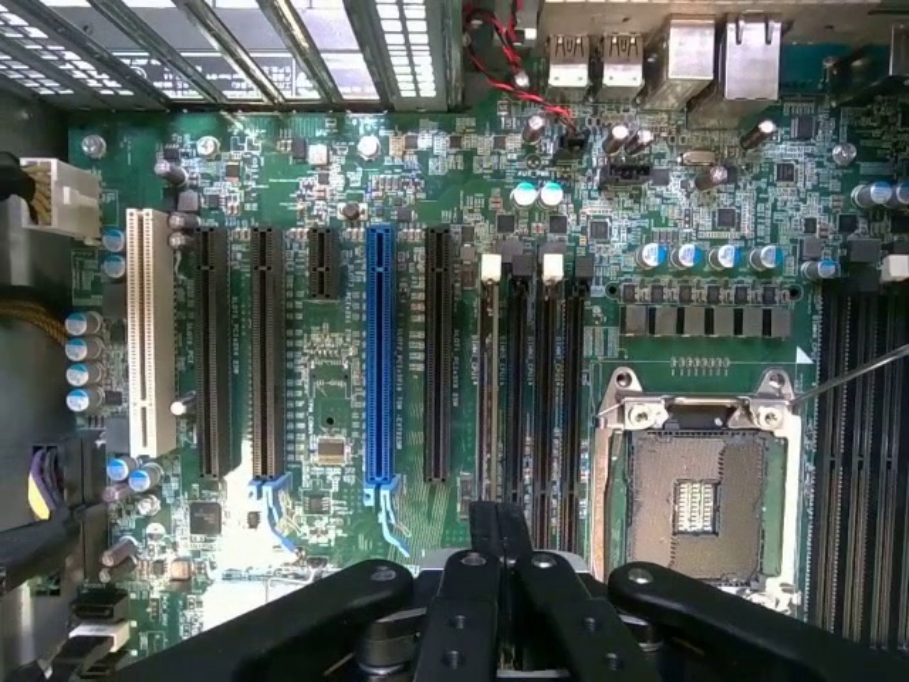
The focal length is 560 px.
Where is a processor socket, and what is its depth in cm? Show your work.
Position in the image: (703, 499)
Endpoints: (592, 483), (800, 486)
Size in pixels = sqrt((800 - 592)**2 + (486 - 483)**2) = 208 px
Real size ~ 7.8 cm
Distance from the camera = focal length * real size / size in pixels = 560 * 7.8 / 208 = 21.0 cm
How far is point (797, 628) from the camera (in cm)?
8.4
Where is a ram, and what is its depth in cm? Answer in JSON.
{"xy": [493, 384], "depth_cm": 20.3}
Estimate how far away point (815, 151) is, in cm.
20.0
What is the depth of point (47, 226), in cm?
18.0
